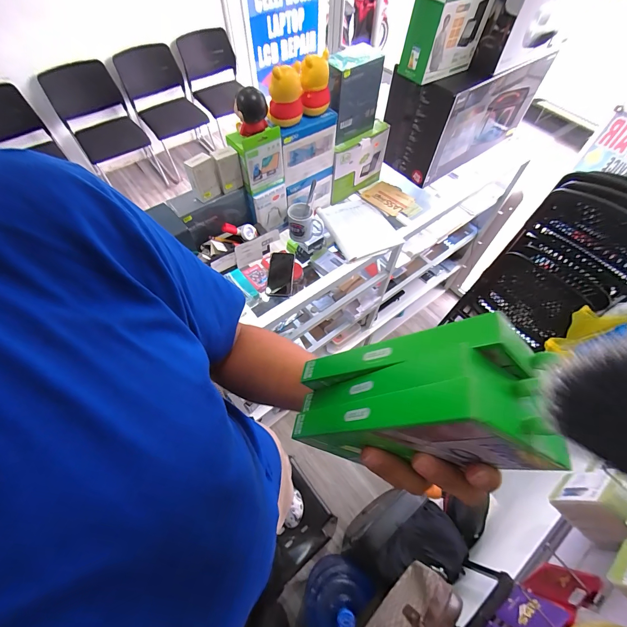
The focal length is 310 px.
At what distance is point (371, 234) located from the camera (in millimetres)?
1029

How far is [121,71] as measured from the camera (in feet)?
6.418

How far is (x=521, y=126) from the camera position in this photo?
4.402ft

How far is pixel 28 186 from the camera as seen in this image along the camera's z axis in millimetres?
172

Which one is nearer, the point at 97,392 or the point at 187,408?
the point at 97,392

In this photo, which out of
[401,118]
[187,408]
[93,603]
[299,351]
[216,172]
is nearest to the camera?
[93,603]

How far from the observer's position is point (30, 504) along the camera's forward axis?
0.133 m

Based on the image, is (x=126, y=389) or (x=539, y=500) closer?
(x=126, y=389)

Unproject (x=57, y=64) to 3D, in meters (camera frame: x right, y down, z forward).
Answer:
(-1.527, -1.484, 1.855)

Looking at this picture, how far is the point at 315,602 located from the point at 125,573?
1318 millimetres

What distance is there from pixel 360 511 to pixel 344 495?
0.320 feet

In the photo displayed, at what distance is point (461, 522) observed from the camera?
1039 mm

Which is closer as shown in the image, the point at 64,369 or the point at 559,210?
the point at 64,369

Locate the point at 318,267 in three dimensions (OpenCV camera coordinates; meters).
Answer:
(0.021, -0.184, 1.249)

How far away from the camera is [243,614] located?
31.6 centimetres

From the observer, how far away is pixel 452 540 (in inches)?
38.96

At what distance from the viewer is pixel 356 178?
1082 mm

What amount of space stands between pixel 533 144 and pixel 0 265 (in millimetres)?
1780

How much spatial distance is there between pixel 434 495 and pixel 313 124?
1398mm

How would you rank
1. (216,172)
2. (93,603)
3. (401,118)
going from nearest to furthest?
(93,603) → (216,172) → (401,118)

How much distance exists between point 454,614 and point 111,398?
912mm

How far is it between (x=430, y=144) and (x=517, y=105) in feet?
1.539

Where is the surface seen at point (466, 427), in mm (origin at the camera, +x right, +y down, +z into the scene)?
(76, 57, 155)
